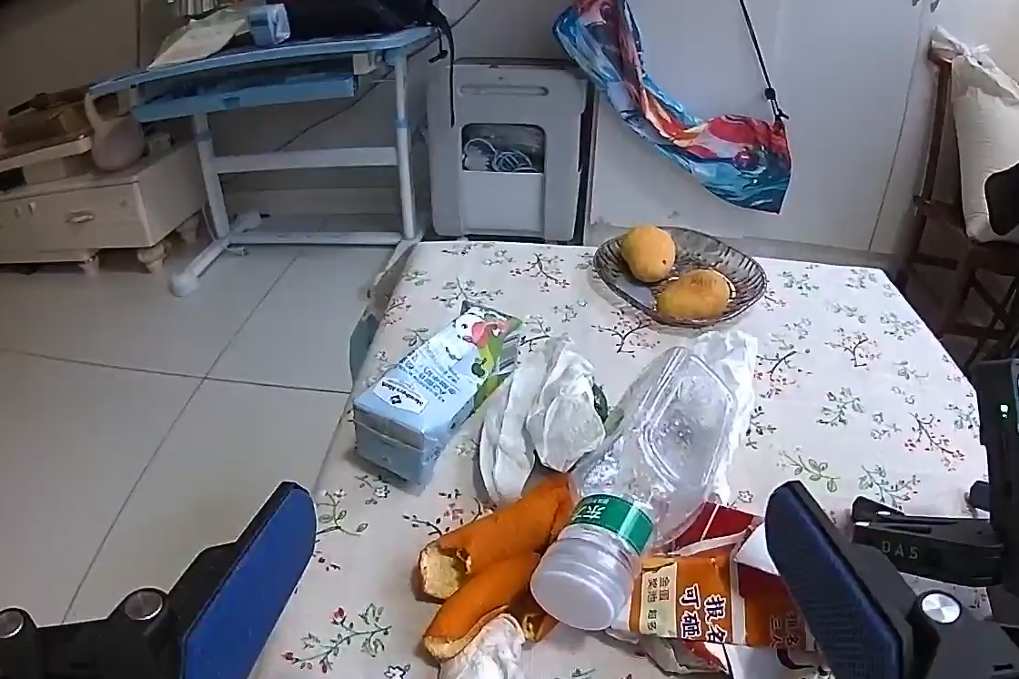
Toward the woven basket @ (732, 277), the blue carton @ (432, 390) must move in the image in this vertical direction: up.
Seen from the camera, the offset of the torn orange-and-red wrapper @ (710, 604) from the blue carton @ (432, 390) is 12.3cm right, 7.6cm down and 9.5cm back.
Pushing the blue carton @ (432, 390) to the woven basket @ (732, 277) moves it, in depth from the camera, farther
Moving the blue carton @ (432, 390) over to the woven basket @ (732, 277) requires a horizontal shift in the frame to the right.
